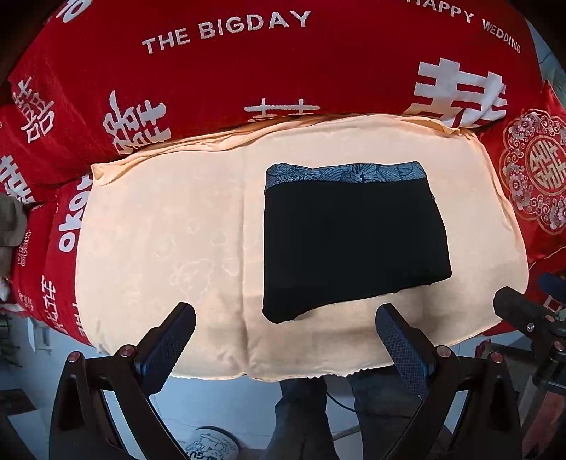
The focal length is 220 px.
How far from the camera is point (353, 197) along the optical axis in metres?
0.313

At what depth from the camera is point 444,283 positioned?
296mm

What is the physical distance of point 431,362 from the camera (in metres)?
0.058

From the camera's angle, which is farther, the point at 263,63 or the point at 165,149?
the point at 165,149

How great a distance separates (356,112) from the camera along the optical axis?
0.394 metres

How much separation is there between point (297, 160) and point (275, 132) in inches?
3.45

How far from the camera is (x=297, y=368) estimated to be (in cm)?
29.5

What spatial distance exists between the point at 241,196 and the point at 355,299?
0.807 feet

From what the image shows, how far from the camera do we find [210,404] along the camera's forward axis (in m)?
0.731

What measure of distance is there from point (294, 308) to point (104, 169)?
588mm

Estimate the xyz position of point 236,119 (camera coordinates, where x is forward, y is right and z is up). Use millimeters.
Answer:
(387, -98, 246)

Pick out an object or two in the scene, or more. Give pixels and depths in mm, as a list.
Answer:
- blue patterned waistband (353, 173): 305 mm

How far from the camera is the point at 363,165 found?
0.309 meters

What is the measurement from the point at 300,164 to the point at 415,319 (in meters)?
0.345

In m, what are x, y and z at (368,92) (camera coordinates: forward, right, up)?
(0.338, 0.168, 0.294)

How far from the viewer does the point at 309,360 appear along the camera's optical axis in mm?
296

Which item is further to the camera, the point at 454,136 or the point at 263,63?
the point at 454,136

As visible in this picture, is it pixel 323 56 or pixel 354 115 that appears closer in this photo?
pixel 323 56
